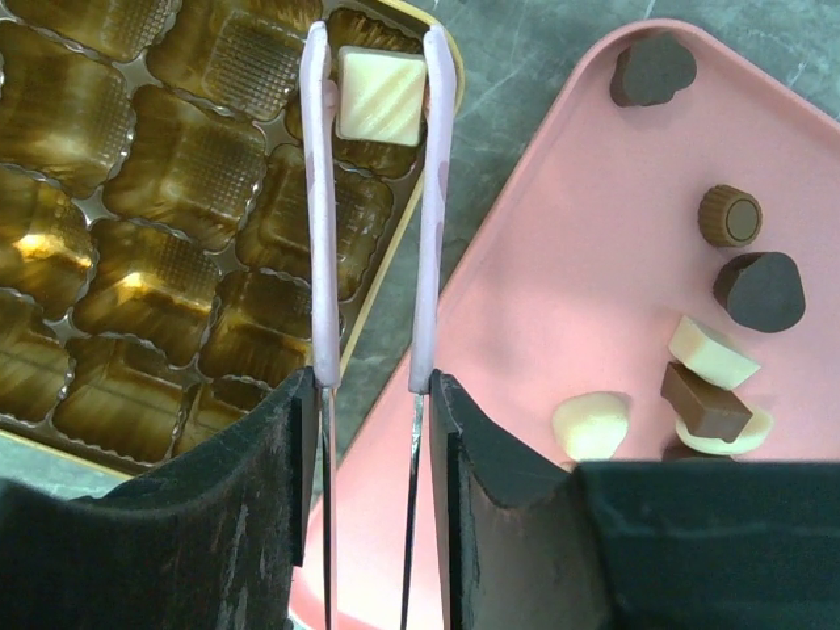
If the gripper swept sideways toward the dark chocolate at <654, 72>, which of its sides, right or left, would the gripper reach last, as seen from the camera? Answer in JSON.
Answer: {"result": "right"}
Say someone nudges the pink tray at <588, 265> straight away from the middle of the picture. Would it slide left or right? Answer in JSON.
Answer: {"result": "right"}
